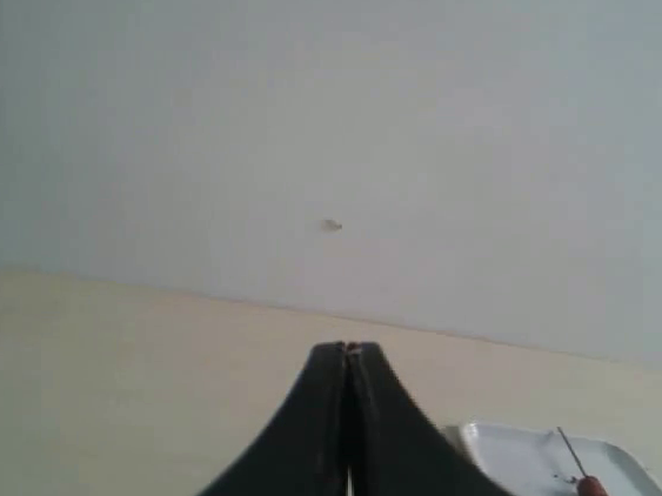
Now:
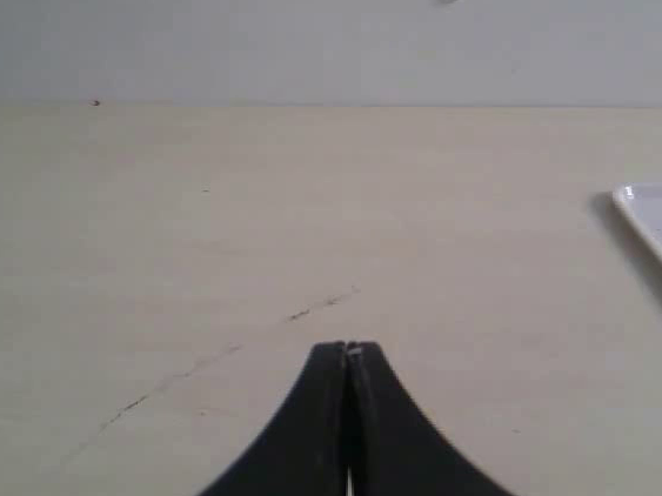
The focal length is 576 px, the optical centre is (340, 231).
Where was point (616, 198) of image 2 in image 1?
[462, 433]
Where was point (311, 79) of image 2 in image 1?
[202, 272]
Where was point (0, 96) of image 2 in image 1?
out of view
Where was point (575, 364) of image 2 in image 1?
out of view
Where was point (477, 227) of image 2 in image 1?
hidden
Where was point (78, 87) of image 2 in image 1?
out of view
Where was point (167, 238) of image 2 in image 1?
[14, 430]
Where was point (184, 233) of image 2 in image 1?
[33, 426]
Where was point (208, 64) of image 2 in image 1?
[104, 243]
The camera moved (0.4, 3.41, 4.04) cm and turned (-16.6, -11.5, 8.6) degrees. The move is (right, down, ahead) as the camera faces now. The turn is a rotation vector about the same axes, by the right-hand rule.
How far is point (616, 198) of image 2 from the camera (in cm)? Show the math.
In image 1: (462, 433)
Lens distortion: small
With the camera's turn undone = (462, 433) rotated by (16.6, 11.5, -8.6) degrees = (597, 237)
Parallax in y = 237 − 198 = 39 px
Pixels from centre = 237 − 231 = 6 px
Depth = (focal length × move down − pixels from centre × move ahead) / parallax = (576 × 3.41 − 6 × 4.04) / 39 = (1964.16 − 24.24) / 39 = 1939.92 / 39 = 49.7 cm
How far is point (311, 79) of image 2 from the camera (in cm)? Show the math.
In image 1: (202, 272)
Lens distortion: small
With the camera's turn undone = (202, 272) rotated by (16.6, 11.5, -8.6) degrees = (314, 116)
Parallax in y = 116 − 79 = 37 px
Pixels from centre = 116 − 231 = -115 px
Depth = (focal length × move down − pixels from centre × move ahead) / parallax = (576 × 3.41 − (-115) × 4.04) / 37 = (1964.16 − (-464.6)) / 37 = 2428.76 / 37 = 65.6 cm
